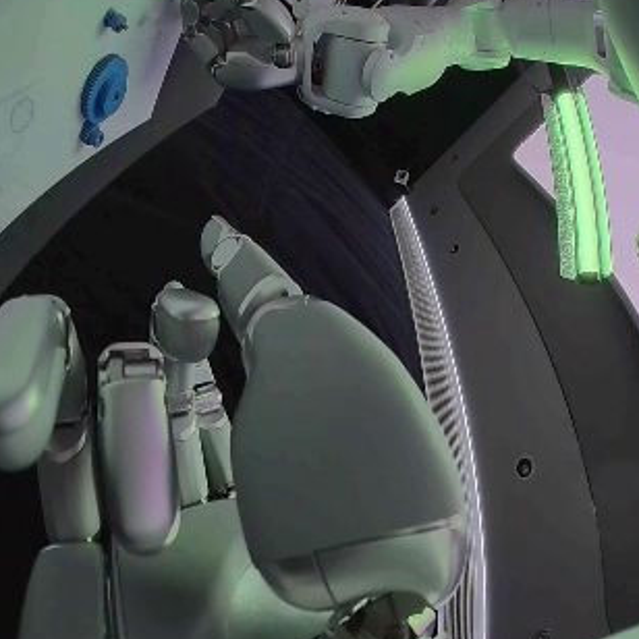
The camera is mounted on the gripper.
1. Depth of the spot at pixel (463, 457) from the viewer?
About 52.1 inches from the camera.
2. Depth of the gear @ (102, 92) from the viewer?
About 6.9 inches from the camera.
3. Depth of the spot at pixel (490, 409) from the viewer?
About 54.0 inches from the camera.
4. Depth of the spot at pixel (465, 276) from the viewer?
About 74.1 inches from the camera.
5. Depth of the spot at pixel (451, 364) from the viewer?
About 65.5 inches from the camera.
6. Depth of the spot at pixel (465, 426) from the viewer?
About 55.1 inches from the camera.
